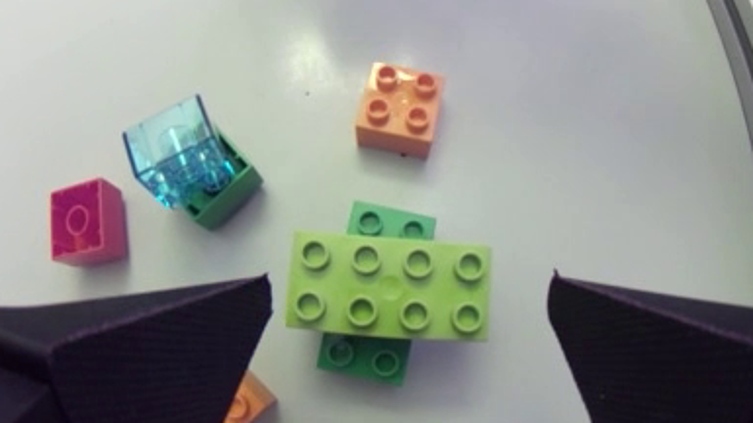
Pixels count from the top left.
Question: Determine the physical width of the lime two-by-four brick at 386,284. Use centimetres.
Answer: 3.1 cm

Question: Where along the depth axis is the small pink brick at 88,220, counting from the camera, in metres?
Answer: 0.152 m

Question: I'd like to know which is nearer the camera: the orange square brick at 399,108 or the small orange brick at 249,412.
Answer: The small orange brick

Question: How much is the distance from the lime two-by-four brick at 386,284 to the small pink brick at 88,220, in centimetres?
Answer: 12.9 cm

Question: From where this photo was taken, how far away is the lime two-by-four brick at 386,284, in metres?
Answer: 0.132 m

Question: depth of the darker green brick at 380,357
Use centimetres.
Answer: 14.6 cm

